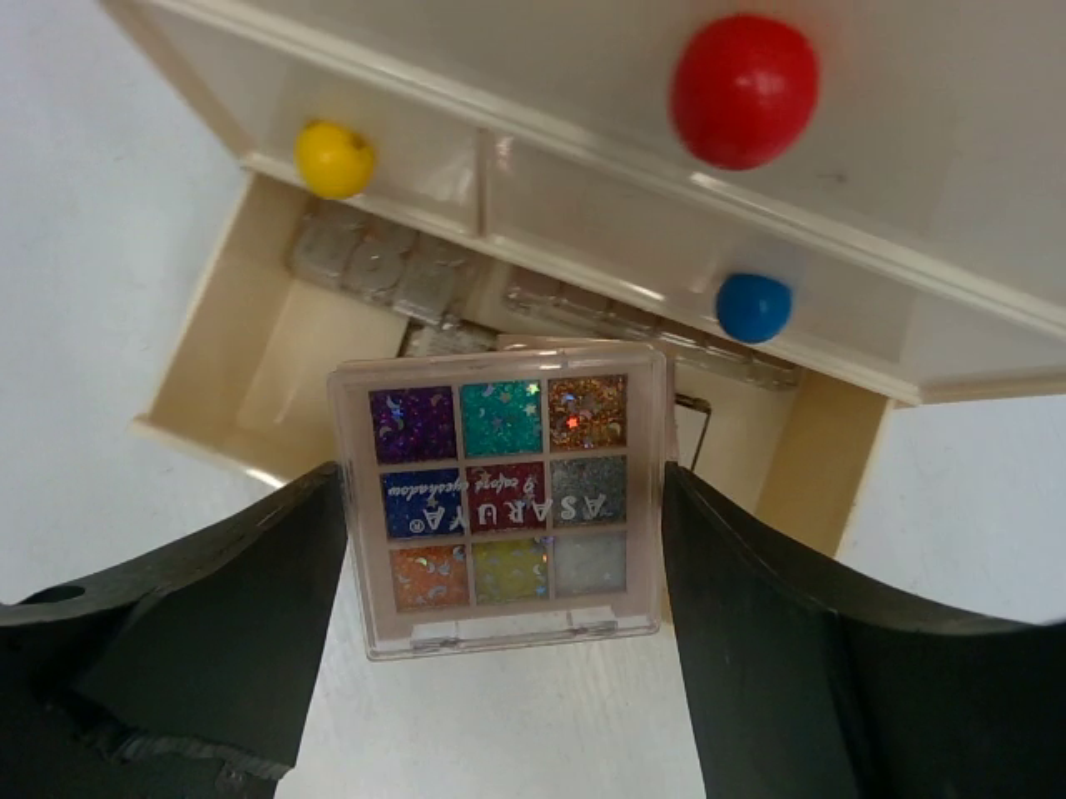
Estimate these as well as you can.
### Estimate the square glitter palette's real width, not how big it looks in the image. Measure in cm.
6.8 cm.

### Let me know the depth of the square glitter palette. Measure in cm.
13.9 cm.

